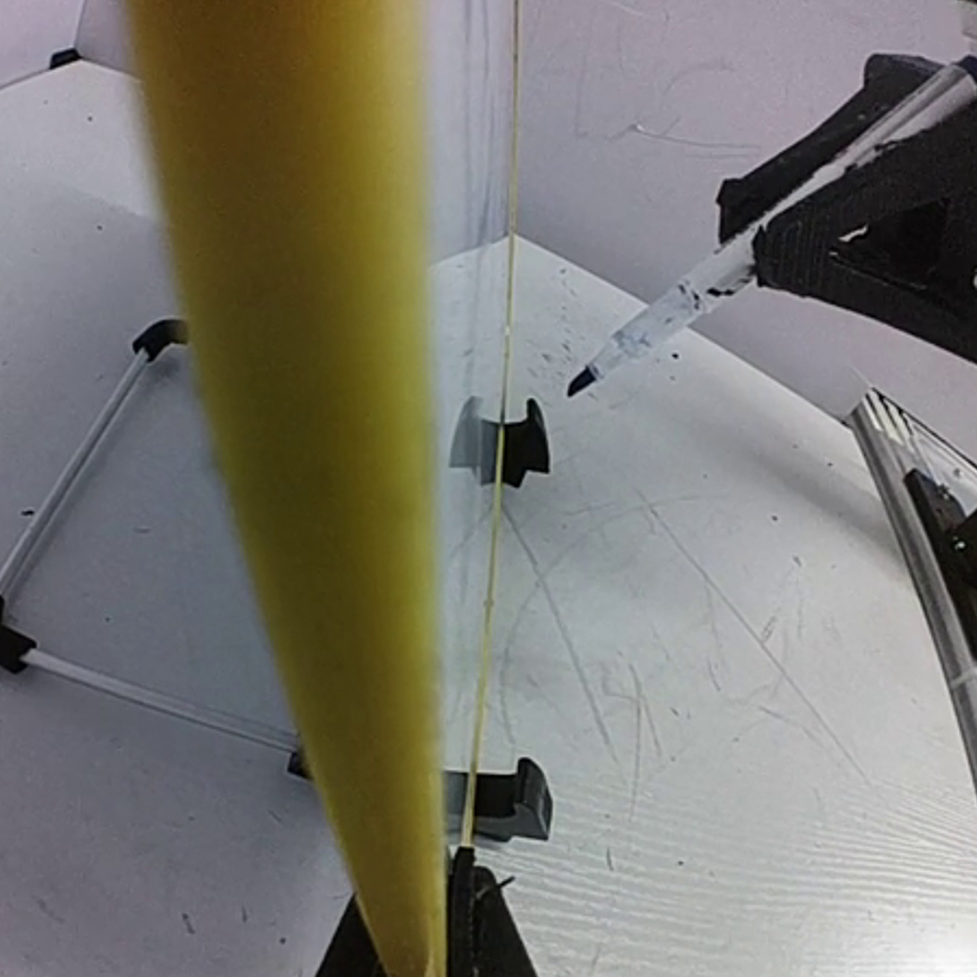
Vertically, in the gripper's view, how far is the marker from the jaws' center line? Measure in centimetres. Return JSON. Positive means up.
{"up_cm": 12.1}
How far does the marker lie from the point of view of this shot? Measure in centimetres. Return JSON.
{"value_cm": 12.3}
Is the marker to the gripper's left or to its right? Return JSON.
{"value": "right"}
